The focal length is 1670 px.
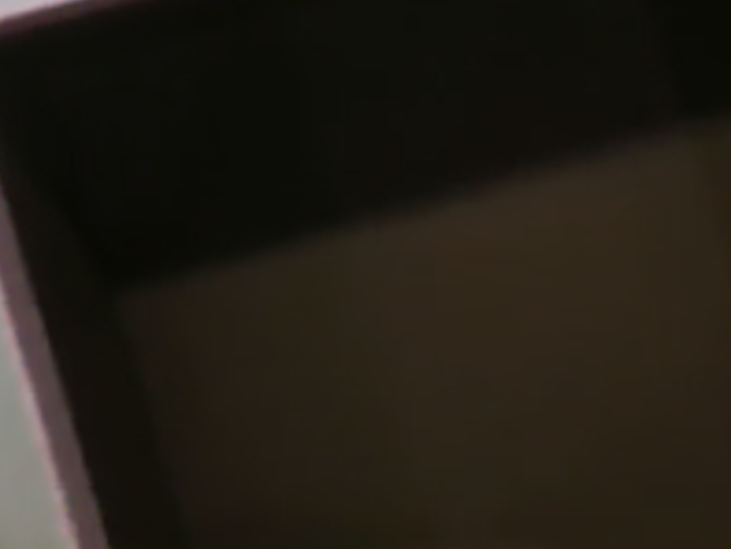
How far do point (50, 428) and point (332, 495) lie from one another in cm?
7.9

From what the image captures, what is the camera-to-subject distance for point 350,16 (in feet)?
1.02

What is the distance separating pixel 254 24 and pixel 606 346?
0.294ft

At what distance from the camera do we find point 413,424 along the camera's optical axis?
31.7cm

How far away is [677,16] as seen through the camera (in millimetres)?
309

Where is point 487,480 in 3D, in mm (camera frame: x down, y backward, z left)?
(39, -316, -23)

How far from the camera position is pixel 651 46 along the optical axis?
31.0 cm

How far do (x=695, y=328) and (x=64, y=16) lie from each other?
0.13 metres

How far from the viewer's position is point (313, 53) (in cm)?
31.3

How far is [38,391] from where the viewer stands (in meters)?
0.25

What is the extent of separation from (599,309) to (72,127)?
0.10 m

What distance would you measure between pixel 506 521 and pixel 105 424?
0.08 metres

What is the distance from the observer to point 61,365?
0.902 feet

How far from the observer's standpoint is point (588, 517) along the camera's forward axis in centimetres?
31.6

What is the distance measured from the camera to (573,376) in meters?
0.32

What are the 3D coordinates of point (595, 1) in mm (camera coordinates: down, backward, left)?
(-51, -310, -43)

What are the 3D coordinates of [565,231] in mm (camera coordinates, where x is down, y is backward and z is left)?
(-8, -313, -38)
